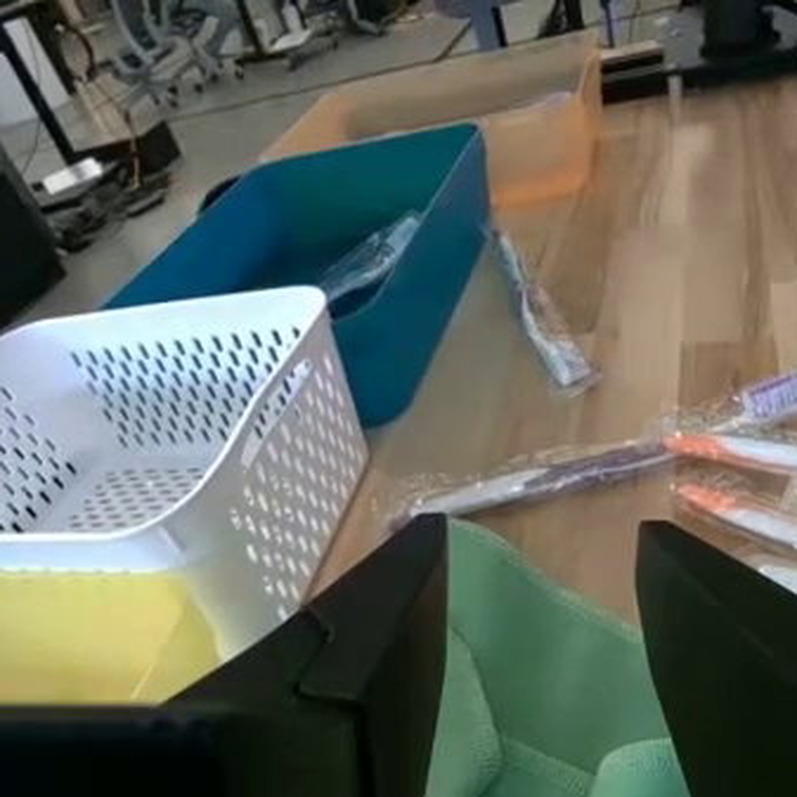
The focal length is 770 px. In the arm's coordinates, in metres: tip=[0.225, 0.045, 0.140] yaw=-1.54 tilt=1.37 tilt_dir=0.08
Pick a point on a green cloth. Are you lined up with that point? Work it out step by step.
Green cloth: at (556, 769)
Spot straight below the gripper: below the image
Error right in the image ≈ -0.017 m
Error up in the image ≈ 0.055 m
Image right, in the arm's axes = (cos(yaw), sin(yaw)) = (cos(-1.54), sin(-1.54)) = (0.031, -1.000)
Image up, in the arm's axes = (-sin(yaw), cos(yaw)) = (1.000, 0.031)
Move = error right · image right + error up · image up = -0.017 · (0.031, -1.000) + 0.055 · (1.000, 0.031) = (0.054, 0.019) m
Target = tip + move = (0.225, 0.045) + (0.054, 0.019) = (0.279, 0.064) m
Distance to move = √(0.054² + 0.019²) = 0.057 m
Lined up (within 0.02 m)? 0.057 ≥ 0.02, so no
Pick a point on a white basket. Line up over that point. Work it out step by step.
White basket: at (147, 448)
Spot straight below the gripper: below the image
Error right in the image ≈ -0.219 m
Error up in the image ≈ 0.265 m
Image right, in the arm's axes = (cos(yaw), sin(yaw)) = (cos(-1.54), sin(-1.54)) = (0.031, -1.000)
Image up, in the arm's axes = (-sin(yaw), cos(yaw)) = (1.000, 0.031)
Move = error right · image right + error up · image up = -0.219 · (0.031, -1.000) + 0.265 · (1.000, 0.031) = (0.258, 0.227) m
Target = tip + move = (0.225, 0.045) + (0.258, 0.227) = (0.483, 0.272) m
Distance to move = √(0.258² + 0.227²) = 0.344 m
Already lined up (within 0.02 m)? 0.344 ≥ 0.02, so no
